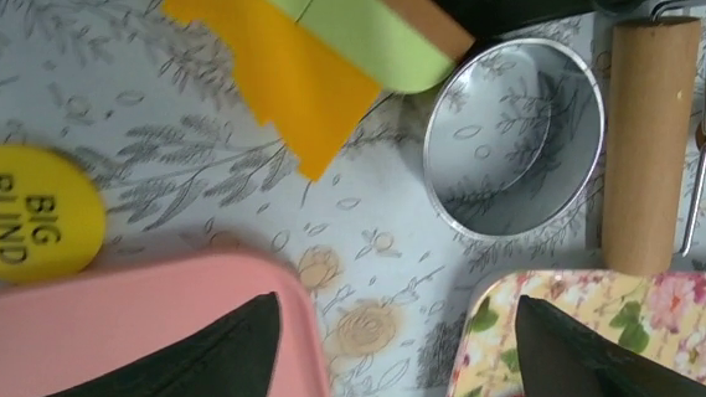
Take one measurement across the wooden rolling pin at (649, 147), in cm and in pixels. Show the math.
Physical size ≈ 10.7 cm
Endpoints: (641, 275), (657, 21)
Apparent size = √((657 − 641)² + (275 − 21)²) = 255 px
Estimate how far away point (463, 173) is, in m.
0.222
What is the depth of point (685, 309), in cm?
28.7
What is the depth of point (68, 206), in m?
0.181
